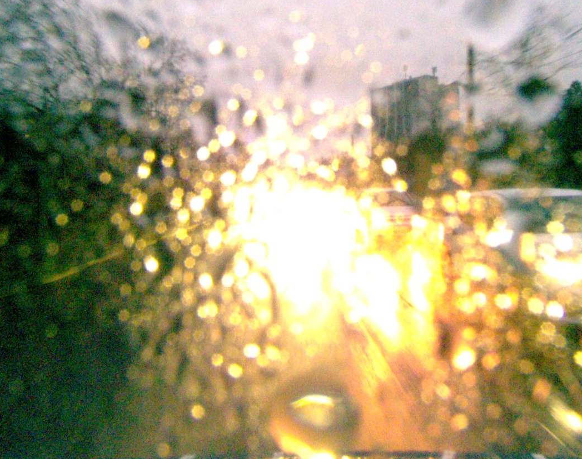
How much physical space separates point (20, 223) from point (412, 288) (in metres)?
13.8

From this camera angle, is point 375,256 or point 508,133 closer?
point 375,256

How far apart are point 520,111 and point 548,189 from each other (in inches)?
2069

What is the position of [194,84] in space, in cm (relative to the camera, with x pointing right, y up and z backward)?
(-573, 858, -2910)

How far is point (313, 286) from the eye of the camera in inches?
361

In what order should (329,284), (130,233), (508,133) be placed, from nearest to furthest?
(329,284) → (130,233) → (508,133)

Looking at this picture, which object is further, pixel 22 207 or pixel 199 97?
pixel 199 97

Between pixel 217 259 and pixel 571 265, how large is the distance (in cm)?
895

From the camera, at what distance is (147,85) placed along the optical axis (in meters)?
28.2

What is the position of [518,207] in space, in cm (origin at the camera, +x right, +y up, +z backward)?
(321, 32, -722)

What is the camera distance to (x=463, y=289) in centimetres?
716

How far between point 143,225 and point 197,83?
30.7 feet

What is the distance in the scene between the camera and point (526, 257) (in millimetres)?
5910

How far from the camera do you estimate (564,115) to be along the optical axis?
125ft

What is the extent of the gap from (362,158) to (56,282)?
50811 mm

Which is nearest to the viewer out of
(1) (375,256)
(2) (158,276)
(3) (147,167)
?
(2) (158,276)

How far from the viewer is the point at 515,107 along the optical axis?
17.9m

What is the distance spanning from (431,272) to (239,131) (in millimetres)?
54616

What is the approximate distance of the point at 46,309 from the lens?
7795 mm

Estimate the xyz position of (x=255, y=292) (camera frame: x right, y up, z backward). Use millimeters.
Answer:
(-617, -1060, -8687)

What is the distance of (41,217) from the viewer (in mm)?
18156

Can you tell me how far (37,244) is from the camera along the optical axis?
1465 centimetres

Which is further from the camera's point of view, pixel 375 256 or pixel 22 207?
pixel 22 207
